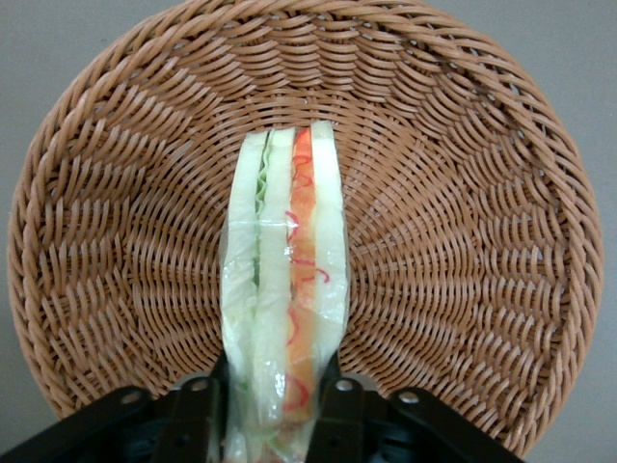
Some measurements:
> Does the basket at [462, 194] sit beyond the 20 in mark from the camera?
no
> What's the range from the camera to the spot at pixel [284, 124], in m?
0.212 m
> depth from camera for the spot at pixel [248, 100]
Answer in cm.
20.7 cm
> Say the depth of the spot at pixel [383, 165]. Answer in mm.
212 mm
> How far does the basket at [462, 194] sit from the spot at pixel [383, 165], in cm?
5.0 cm
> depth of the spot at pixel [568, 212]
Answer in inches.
6.8 in
